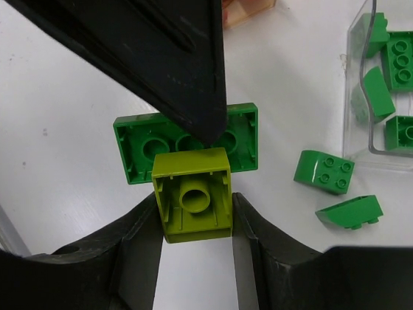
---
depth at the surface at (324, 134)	29.7 cm
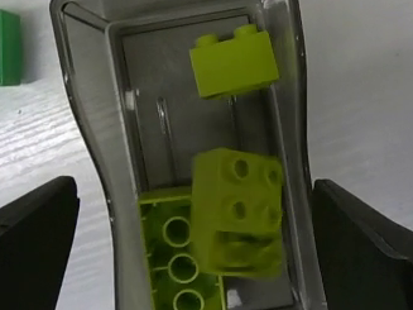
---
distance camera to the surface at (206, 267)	18.5 cm
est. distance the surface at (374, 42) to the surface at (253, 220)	10.0 cm
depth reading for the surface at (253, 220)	19.2 cm
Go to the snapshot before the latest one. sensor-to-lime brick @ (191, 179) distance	12.3 cm
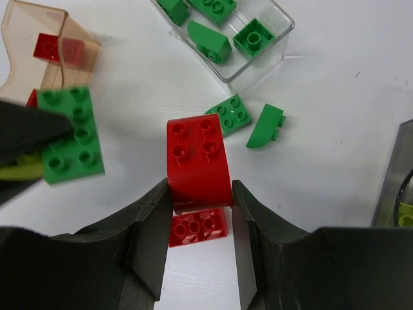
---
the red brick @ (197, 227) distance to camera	25.5 cm
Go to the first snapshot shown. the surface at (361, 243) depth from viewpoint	27.4 cm
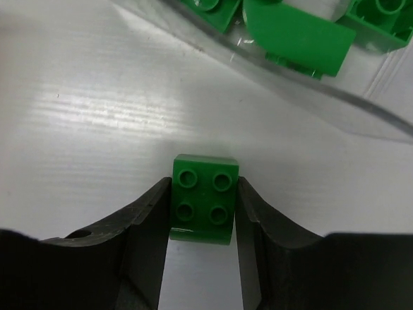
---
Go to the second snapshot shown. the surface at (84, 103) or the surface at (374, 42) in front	The surface at (84, 103)
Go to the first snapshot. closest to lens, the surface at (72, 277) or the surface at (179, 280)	The surface at (72, 277)
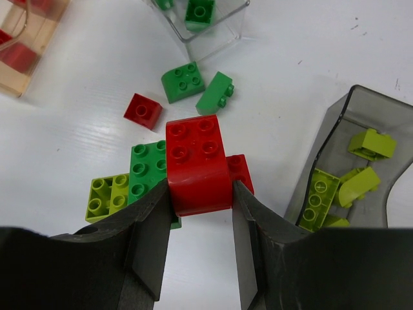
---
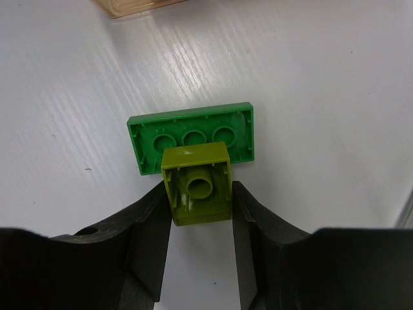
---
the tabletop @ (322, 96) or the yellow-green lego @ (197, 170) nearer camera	The yellow-green lego
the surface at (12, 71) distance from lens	14.2 cm
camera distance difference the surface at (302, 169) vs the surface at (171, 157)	3.3 cm
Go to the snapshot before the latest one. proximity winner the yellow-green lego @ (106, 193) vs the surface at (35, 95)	The yellow-green lego @ (106, 193)
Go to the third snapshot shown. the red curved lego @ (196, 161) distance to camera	13.3 cm
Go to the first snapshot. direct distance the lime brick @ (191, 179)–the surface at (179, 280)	19.5 cm
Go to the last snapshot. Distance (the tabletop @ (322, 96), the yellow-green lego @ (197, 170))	8.7 cm
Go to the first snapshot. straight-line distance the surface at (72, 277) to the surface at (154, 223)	6.8 cm
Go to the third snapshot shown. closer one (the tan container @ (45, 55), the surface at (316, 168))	The surface at (316, 168)
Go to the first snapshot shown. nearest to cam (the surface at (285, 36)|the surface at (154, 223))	The surface at (154, 223)
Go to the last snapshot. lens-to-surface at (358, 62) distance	14.6 cm
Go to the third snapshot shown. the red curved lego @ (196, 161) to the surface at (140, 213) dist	4.8 cm
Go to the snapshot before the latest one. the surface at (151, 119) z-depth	28.8 cm
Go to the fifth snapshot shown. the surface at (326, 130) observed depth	26.7 cm
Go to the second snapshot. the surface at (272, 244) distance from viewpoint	19.7 cm
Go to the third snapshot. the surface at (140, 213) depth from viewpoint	9.3 cm
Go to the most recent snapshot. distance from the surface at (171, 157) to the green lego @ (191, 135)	1.9 cm
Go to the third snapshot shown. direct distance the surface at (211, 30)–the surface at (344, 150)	18.6 cm
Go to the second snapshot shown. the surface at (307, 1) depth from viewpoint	21.9 cm
